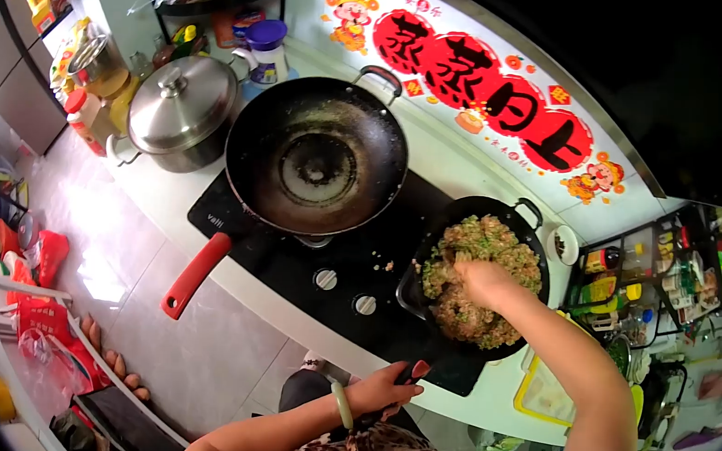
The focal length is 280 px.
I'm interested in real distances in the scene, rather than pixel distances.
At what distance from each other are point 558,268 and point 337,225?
67.5 centimetres

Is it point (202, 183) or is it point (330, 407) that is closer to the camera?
point (330, 407)

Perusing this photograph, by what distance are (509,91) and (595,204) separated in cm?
49.2

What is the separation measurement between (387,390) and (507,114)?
58.4 centimetres

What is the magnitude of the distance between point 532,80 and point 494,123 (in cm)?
15.5

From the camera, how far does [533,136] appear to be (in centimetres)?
53.6

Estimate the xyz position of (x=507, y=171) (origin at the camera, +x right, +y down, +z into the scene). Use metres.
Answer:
(0.388, -0.138, 0.667)

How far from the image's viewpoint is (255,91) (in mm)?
619

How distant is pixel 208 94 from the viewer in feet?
1.435

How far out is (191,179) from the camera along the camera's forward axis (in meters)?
0.534

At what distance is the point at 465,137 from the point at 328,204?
394 mm

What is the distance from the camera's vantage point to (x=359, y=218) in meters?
0.510

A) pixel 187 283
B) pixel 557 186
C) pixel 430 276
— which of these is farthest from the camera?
pixel 557 186

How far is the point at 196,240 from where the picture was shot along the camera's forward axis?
0.525m

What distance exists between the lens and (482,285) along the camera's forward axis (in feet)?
1.297

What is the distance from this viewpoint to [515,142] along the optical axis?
22.99 inches

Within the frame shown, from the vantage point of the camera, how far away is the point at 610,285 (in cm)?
50.6

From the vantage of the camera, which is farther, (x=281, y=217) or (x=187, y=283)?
(x=281, y=217)

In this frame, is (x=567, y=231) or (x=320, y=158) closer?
(x=320, y=158)

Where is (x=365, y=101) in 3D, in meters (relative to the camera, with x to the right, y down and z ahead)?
(0.009, -0.253, 0.540)

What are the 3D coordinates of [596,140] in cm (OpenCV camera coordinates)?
(50.8, -17.2, 43.3)

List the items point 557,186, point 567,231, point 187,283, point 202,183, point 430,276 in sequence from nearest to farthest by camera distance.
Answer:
point 187,283 → point 430,276 → point 202,183 → point 557,186 → point 567,231

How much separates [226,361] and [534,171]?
1467mm
